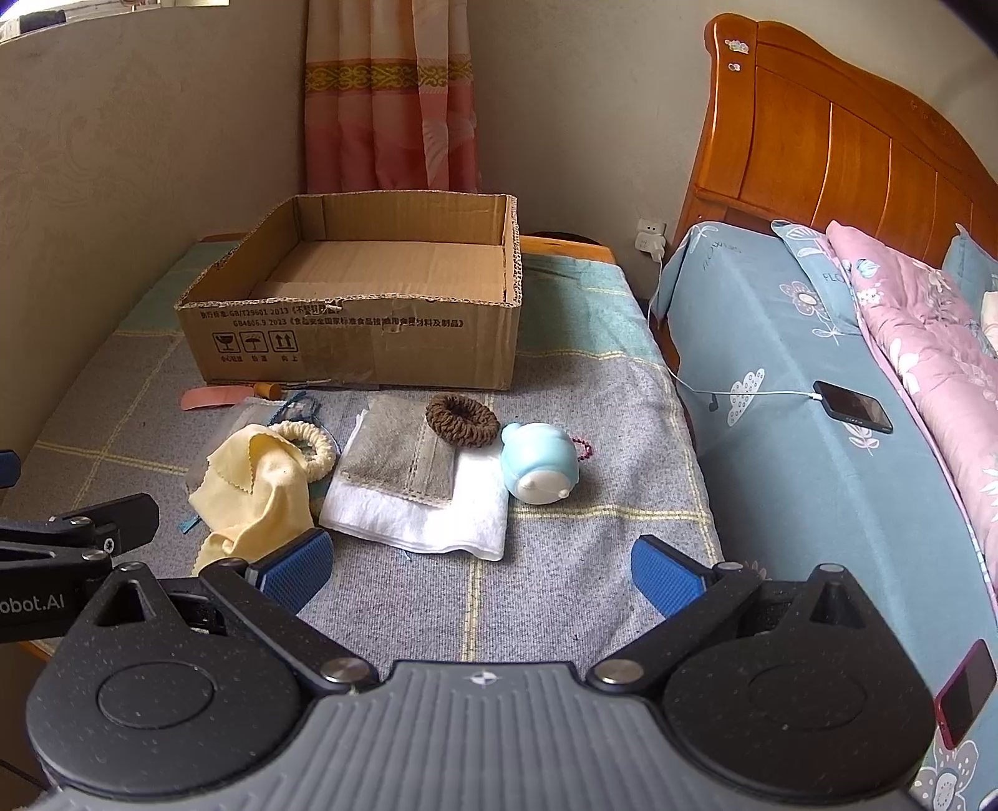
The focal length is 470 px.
<question>Which vertical line of a 3x3 composition grid lies closer to the charging phone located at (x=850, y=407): right or left?</question>
<answer>right</answer>
<question>If the photo were rotated 90 degrees clockwise, would the cream scrunchie located at (x=292, y=429) appear above or below the brown scrunchie located at (x=455, y=418)?</question>
<answer>above</answer>
<question>One person says the cream scrunchie located at (x=292, y=429) is left of the charging phone in the camera view; another says right. Which word did the correct person use: left or right?</question>
<answer>left</answer>
<question>I want a half-size crop that excludes the yellow cloth located at (x=251, y=496). Which half do I discard, right or left?</question>
<answer>left</answer>
